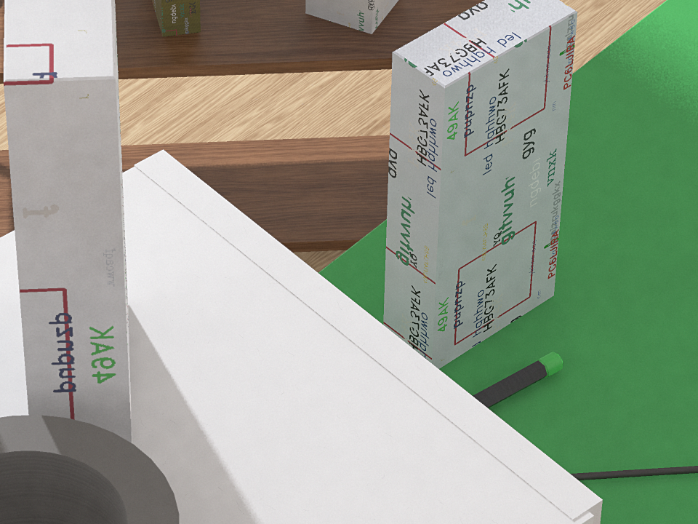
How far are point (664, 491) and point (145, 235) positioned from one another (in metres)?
0.365

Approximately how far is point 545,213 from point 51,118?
0.556 m

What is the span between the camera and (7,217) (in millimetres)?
2984

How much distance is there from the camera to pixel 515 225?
1.571 meters

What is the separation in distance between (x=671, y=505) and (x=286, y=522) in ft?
1.311

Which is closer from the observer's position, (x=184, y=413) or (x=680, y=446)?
(x=184, y=413)

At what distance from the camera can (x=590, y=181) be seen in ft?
5.592

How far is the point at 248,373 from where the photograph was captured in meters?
1.229

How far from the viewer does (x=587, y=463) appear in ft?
5.067

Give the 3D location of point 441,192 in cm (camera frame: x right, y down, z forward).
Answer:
(4.5, -3.4, 150.7)

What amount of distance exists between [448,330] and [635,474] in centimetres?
12.3

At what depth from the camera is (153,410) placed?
3.979 ft

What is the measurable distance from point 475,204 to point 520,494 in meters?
0.370

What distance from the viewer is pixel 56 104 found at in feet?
3.492

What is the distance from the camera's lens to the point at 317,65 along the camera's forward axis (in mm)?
2820

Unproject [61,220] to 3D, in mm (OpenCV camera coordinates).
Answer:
(-103, -15, 1100)

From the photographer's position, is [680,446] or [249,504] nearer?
[249,504]

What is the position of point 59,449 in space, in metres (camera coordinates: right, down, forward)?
(-0.106, 0.069, 1.129)

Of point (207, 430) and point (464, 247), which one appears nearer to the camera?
point (207, 430)

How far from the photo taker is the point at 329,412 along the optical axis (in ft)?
3.981

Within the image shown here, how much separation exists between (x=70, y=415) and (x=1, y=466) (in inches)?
1.76
